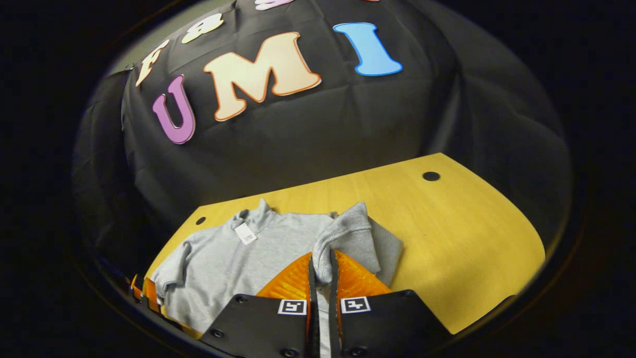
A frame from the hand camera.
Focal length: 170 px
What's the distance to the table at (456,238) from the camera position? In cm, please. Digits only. 22.3
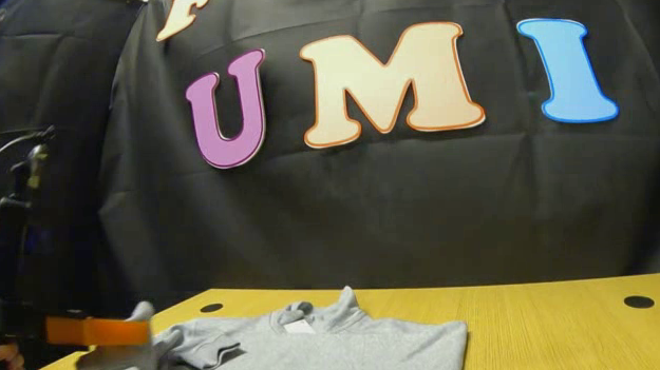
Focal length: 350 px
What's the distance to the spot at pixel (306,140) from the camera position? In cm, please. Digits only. 73.6
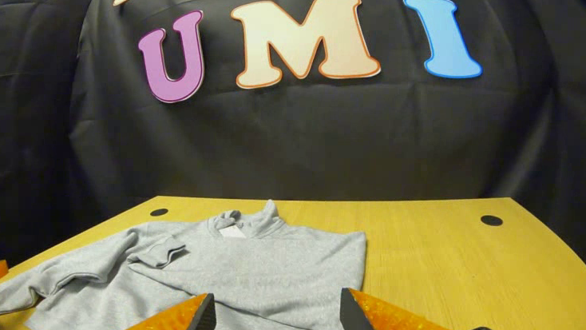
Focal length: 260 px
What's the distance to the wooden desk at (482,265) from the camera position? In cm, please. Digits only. 30.9
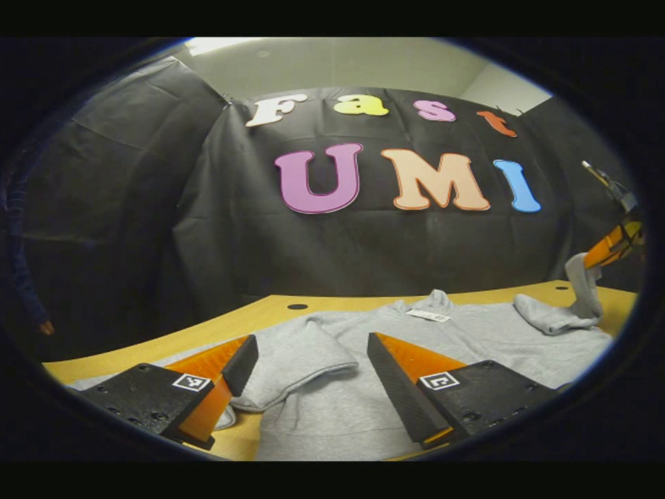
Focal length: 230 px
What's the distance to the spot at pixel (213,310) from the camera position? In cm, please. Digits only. 68.9
